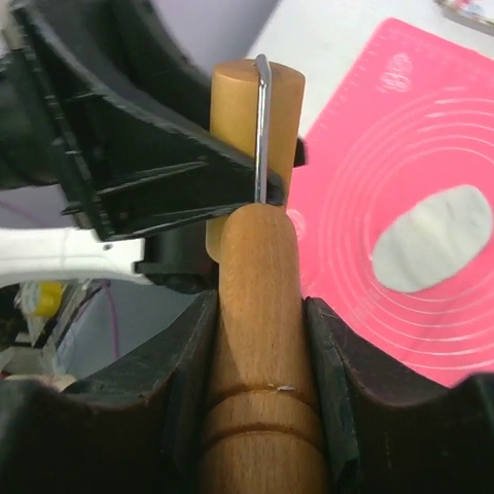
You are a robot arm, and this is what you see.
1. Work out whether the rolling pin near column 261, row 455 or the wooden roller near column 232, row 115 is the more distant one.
the wooden roller
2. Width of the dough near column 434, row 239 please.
0.076 meters
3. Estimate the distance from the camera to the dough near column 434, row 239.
0.414 meters
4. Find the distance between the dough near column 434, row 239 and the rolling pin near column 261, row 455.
0.365 meters
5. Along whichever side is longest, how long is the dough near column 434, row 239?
0.125 meters
